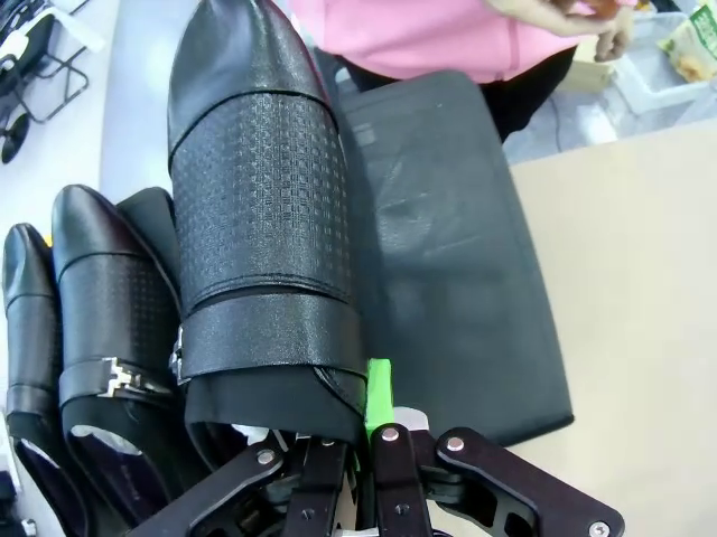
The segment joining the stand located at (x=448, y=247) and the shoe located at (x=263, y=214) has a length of 148 mm.
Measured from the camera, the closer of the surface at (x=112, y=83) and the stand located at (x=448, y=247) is the stand located at (x=448, y=247).
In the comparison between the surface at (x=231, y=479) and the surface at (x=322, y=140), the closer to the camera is the surface at (x=231, y=479).
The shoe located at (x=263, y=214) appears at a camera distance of 127 mm.
